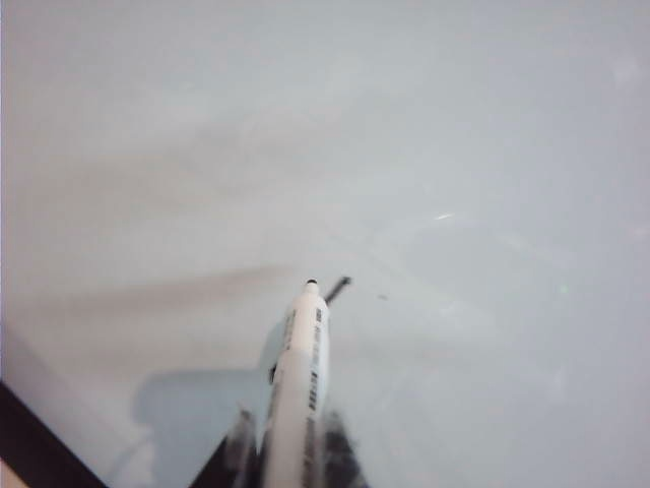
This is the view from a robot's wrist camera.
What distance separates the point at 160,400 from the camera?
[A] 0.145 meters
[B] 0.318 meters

B

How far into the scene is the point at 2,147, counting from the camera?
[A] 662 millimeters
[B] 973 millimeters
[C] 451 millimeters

C

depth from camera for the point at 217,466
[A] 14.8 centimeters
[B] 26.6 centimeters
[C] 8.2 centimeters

C

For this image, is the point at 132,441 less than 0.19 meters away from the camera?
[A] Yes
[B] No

B

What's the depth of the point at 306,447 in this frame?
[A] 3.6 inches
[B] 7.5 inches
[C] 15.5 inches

A

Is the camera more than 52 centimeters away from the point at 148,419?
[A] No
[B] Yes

A

